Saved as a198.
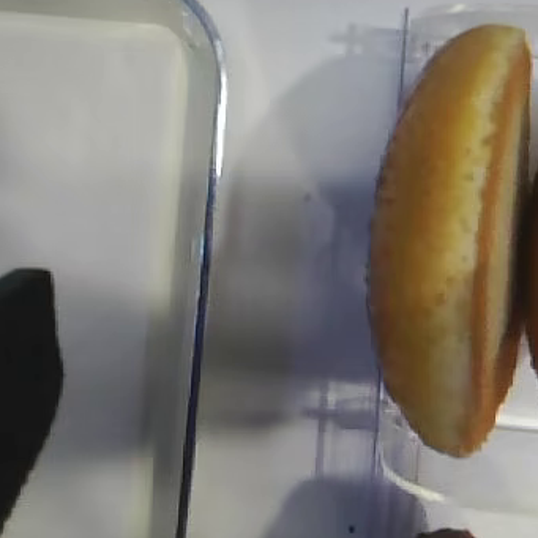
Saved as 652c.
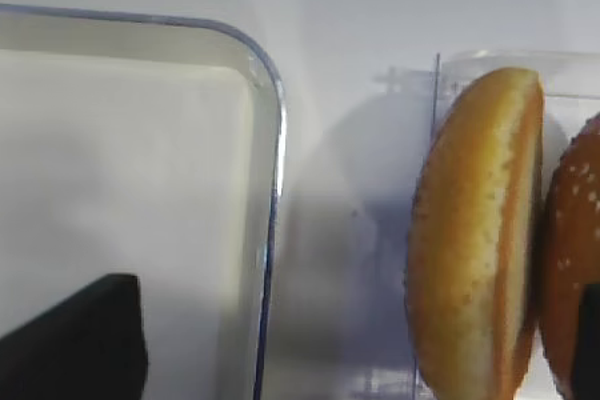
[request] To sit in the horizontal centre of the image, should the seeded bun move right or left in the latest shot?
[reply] left
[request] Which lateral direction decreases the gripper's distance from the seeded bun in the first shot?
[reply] right
